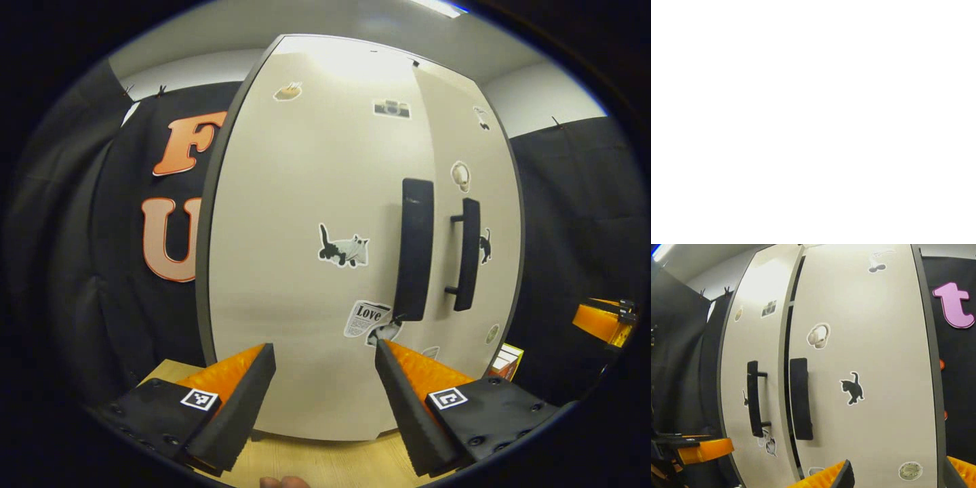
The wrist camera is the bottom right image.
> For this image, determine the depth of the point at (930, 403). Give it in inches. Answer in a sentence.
Seen from the camera, the point at (930, 403) lies at a depth of 10.3 inches.
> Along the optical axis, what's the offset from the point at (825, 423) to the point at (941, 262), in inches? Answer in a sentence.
Behind the point at (825, 423), at a greater camera distance, sits the point at (941, 262), by 17.0 inches.
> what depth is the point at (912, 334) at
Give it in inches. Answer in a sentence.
The point at (912, 334) is at a depth of 11.7 inches.
